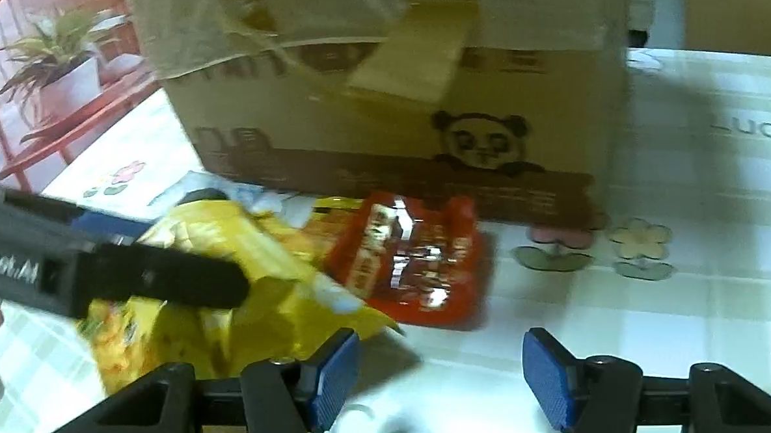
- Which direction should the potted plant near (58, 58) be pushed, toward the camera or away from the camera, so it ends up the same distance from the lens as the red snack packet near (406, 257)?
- toward the camera
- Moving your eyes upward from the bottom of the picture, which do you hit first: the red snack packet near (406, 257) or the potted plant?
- the red snack packet
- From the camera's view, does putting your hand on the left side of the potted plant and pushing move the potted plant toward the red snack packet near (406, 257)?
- yes
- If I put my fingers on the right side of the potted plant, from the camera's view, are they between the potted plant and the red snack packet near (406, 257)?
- yes
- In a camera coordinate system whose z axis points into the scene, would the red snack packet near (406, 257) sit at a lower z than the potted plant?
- yes
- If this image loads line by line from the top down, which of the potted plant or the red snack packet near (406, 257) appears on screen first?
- the potted plant
